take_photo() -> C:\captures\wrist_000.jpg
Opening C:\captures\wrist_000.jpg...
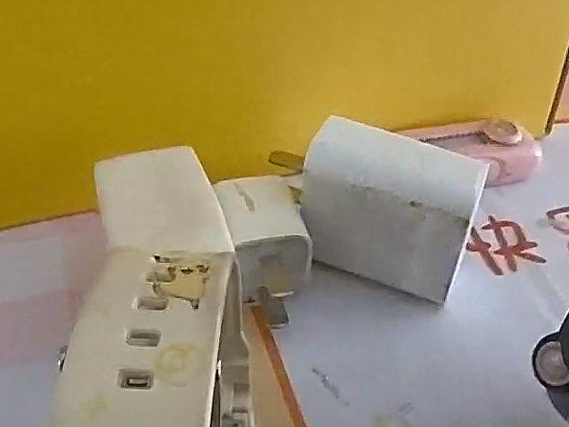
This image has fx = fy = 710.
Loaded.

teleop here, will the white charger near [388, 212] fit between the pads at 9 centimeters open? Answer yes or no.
yes
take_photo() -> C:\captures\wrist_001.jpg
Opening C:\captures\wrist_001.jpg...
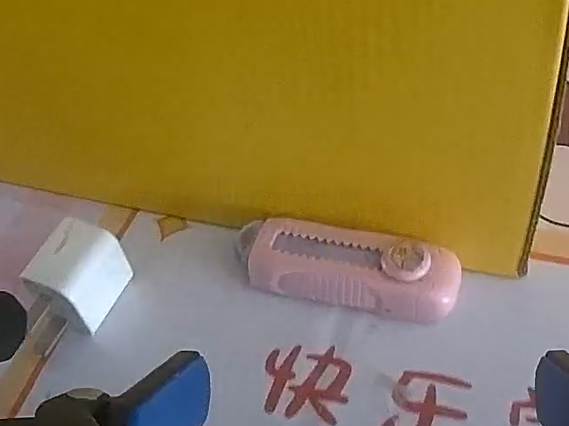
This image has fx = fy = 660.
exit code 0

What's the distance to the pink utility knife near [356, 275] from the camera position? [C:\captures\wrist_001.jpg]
20.6 centimeters.
